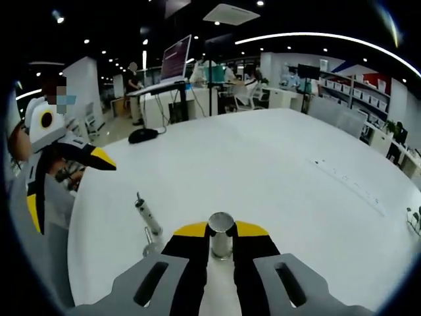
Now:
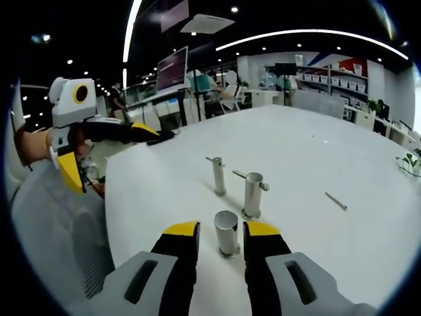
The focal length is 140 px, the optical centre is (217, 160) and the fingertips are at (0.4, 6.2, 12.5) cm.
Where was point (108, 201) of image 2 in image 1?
[77, 201]
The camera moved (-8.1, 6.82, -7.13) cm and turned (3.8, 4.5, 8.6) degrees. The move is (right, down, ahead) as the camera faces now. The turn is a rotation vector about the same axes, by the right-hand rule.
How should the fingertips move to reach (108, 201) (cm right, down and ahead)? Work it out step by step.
Same point in image 1: (77, 201)
Lens distortion: too large to triangulate
Depth by eye ≈ 21.1 cm
Right of the camera ≈ -22.2 cm
Down from the camera ≈ 8.4 cm
From the fingertips = (right, down, depth) − fingertips = (-22.2, 8.4, 21.1) − (0.4, 6.2, 12.5) = (-22.6, 2.2, 8.6) cm
Between the fingers? no
